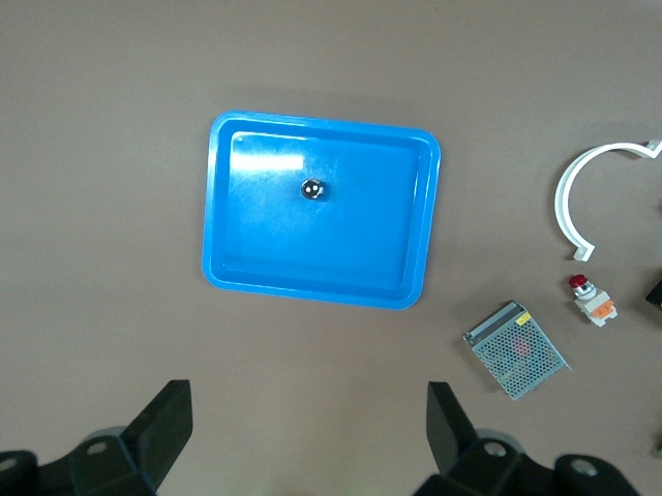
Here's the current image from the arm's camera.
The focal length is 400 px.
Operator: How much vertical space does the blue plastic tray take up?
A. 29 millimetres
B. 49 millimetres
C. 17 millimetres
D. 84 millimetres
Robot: A.
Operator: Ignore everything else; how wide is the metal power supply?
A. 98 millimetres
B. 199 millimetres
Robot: A.
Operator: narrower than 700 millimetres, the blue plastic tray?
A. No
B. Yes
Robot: B.
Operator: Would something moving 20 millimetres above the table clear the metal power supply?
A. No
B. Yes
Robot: A.
